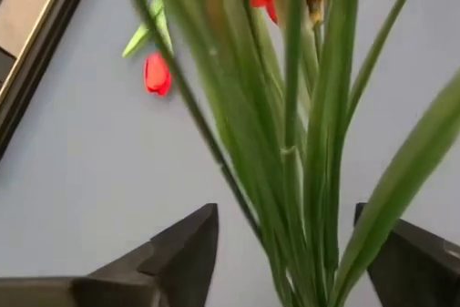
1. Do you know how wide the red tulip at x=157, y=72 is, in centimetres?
~2.9 cm
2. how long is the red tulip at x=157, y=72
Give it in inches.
~1.9 in
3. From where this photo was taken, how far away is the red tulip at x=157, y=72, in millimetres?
~333 mm
